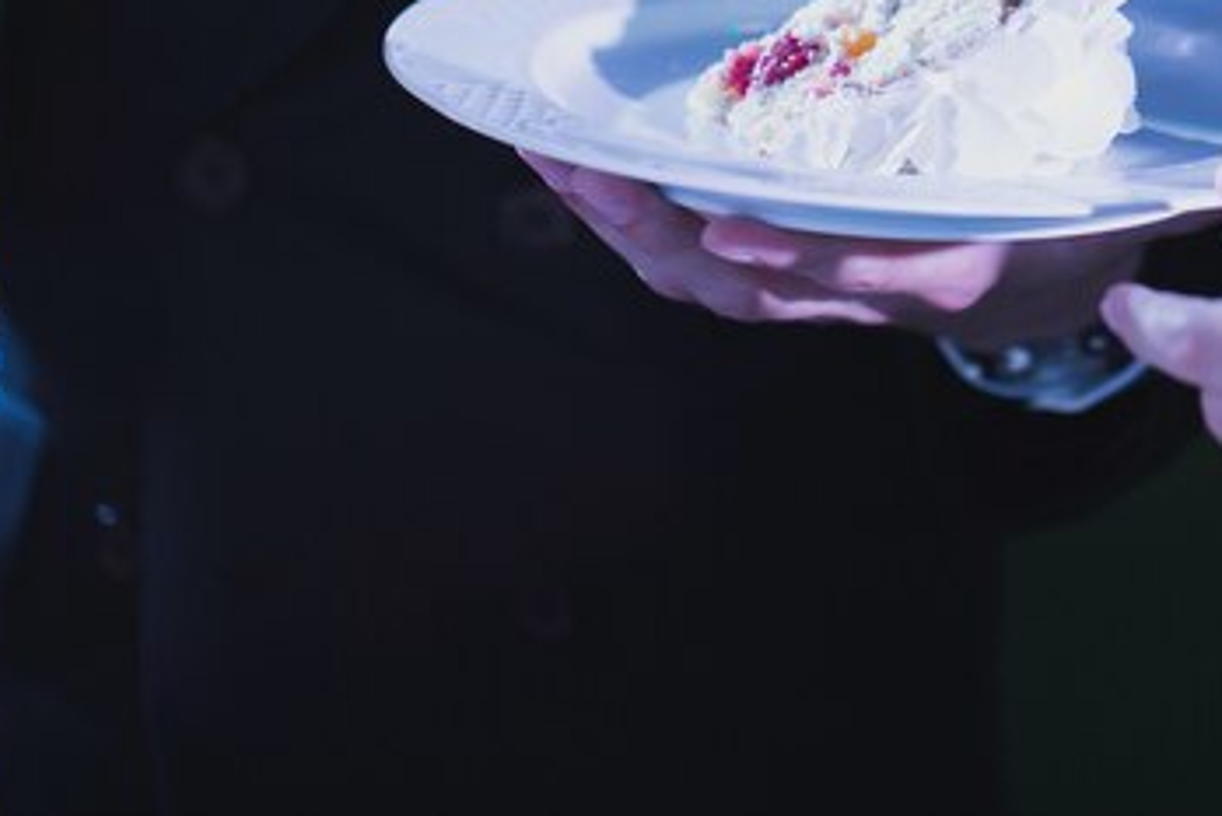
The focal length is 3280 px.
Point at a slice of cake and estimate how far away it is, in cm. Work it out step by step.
Pixel: (940, 61)
Endpoints: (688, 106), (1129, 26)
Size in pixels = √((1129 − 688)² + (106 − 26)²) = 448 px
Real size ≈ 11.4 cm
Distance from the camera = focal length × real size ÷ size in pixels = 3280 × 11.4 ÷ 448 = 83.5 cm
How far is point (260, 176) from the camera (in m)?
0.972
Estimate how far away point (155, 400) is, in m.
0.995
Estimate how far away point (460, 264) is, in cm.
97.9
